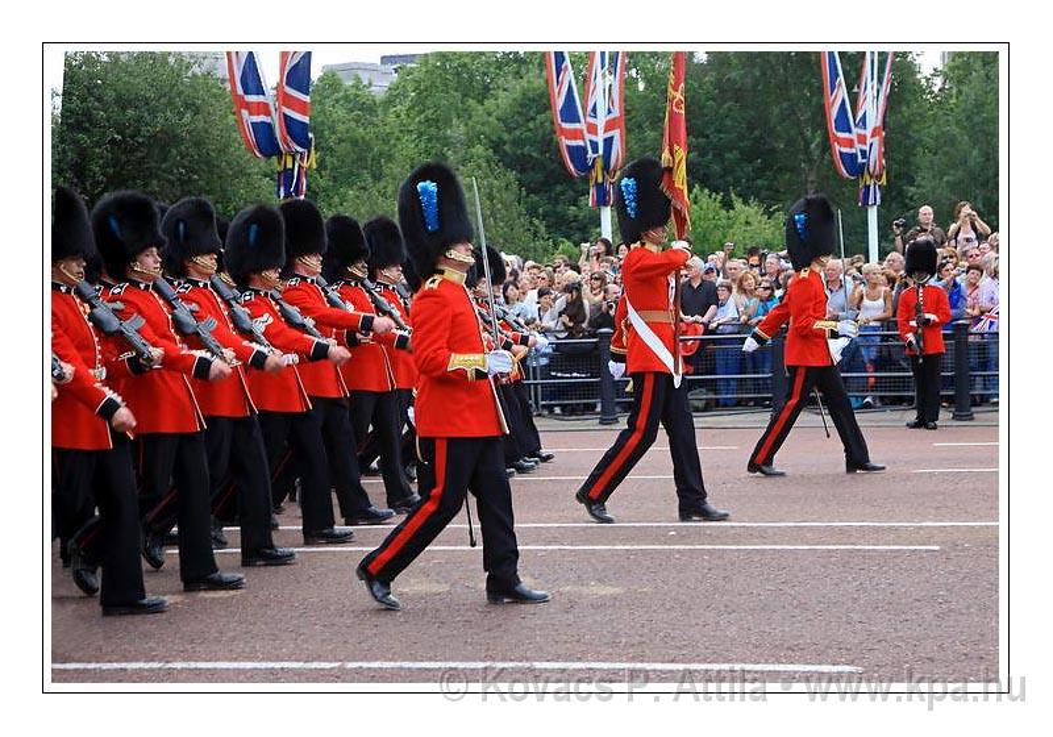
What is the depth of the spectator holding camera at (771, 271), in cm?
1634.4
